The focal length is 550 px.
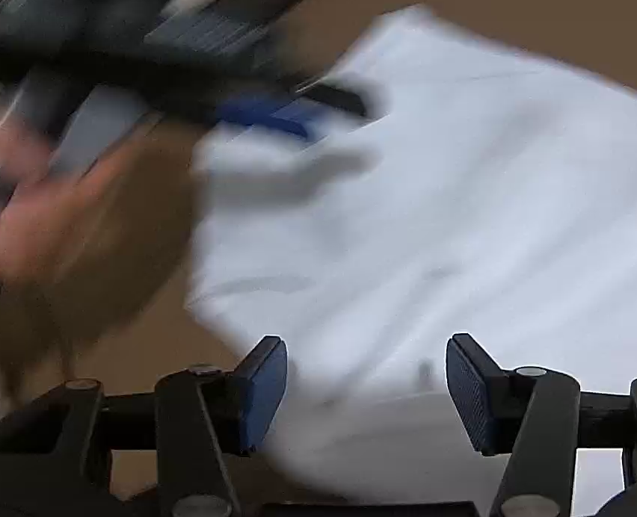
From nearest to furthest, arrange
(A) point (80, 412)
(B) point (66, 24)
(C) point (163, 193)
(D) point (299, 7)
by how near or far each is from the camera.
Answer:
(A) point (80, 412), (B) point (66, 24), (C) point (163, 193), (D) point (299, 7)

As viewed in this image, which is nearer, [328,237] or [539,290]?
[539,290]

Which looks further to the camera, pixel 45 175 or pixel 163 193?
pixel 163 193

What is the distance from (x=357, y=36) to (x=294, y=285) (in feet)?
1.13

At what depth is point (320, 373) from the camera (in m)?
0.26

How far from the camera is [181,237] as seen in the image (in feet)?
1.24

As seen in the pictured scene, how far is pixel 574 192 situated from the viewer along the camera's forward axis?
0.28m

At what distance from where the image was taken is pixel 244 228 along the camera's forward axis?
1.172 feet

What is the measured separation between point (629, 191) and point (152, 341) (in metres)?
0.28

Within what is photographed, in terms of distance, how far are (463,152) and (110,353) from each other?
0.823 feet

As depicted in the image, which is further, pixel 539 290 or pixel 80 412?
pixel 539 290

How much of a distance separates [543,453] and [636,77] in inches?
14.42

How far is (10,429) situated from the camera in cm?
7.8

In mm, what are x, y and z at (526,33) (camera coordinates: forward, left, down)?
(430, -179, -195)

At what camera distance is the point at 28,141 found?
0.20 meters

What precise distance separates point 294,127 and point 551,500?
234mm

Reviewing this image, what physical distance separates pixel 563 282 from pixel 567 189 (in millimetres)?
66

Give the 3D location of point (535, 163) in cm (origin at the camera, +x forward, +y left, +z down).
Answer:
(30.4, -12.7, -5.5)

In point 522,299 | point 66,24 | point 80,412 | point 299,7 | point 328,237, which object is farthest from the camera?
point 299,7

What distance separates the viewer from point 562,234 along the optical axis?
0.862 feet

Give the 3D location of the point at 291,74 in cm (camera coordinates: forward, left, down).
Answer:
(20.5, 1.1, -7.0)

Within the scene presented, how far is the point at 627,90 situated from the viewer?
32.4cm

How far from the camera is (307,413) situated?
242 mm
